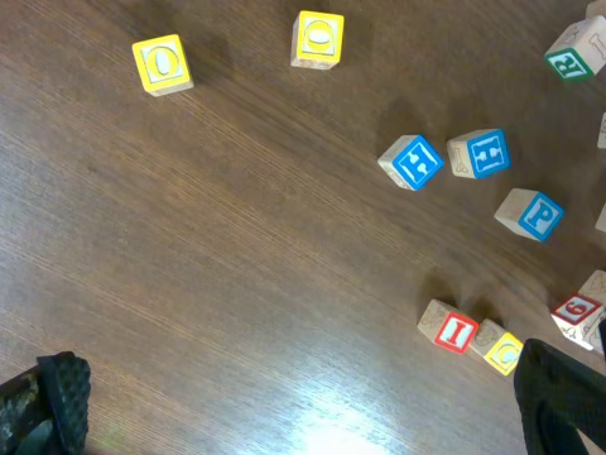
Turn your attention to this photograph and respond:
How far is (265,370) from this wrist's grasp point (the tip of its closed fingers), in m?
0.27

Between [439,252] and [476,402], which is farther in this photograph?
[476,402]

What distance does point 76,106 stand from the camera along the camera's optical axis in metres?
0.28

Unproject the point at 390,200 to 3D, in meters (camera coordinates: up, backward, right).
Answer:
(0.022, -0.336, 0.071)

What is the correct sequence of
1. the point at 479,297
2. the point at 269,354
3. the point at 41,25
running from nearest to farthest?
the point at 41,25, the point at 269,354, the point at 479,297

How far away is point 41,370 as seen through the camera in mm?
77

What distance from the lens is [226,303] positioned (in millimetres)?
330

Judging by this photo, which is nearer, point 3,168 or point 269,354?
point 3,168

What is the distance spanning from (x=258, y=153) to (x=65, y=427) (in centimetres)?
25.1

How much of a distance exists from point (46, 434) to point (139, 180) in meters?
0.25

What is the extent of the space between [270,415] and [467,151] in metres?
0.27

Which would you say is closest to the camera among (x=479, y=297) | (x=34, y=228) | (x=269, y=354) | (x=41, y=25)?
(x=41, y=25)

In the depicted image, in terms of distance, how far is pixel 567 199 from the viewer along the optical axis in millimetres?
363

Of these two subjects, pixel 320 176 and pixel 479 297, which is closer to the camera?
pixel 320 176

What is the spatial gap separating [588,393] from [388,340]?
302 mm

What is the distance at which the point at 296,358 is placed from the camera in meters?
0.35

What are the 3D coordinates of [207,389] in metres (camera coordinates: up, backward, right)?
(-0.137, -0.341, -0.080)

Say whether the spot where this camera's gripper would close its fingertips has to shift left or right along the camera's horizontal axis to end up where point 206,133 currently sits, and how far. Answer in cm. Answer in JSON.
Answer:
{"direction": "left", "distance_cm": 6.8}

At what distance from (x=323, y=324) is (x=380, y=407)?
10.0cm

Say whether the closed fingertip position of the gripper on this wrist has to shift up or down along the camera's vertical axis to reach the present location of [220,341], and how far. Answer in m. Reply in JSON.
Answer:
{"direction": "down", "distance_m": 0.060}

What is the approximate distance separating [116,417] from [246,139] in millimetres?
252

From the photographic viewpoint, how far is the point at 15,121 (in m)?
0.28

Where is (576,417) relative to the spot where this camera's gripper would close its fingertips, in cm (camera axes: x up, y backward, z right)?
(0.1, 2.3, 5.2)

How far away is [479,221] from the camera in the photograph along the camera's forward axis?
353mm

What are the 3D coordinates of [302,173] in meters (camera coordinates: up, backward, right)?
(0.042, -0.320, -0.001)

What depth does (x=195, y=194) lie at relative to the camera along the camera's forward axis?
1.014ft

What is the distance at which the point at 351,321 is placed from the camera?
35.1 cm
